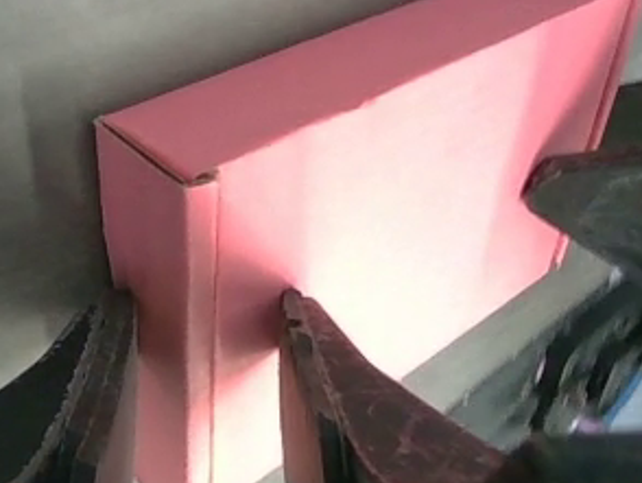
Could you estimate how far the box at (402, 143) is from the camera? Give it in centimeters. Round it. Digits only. 15
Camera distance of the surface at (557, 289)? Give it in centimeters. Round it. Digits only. 34
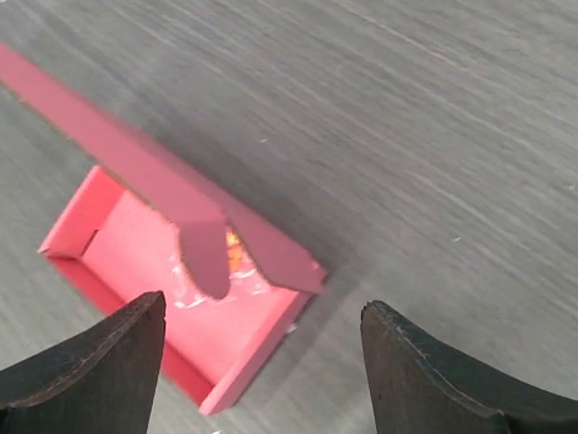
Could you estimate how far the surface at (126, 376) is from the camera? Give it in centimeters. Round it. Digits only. 11
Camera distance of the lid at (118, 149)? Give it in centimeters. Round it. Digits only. 14
